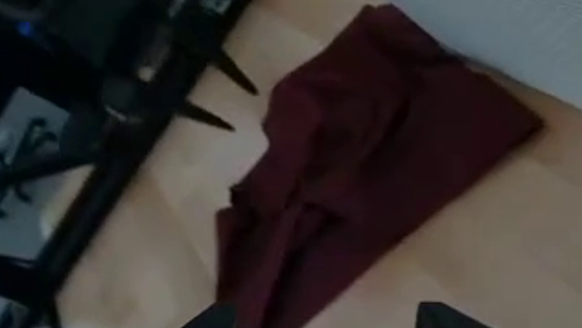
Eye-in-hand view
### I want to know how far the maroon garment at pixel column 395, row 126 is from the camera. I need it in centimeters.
About 39.9 centimeters

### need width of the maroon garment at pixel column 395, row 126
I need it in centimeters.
About 23.1 centimeters

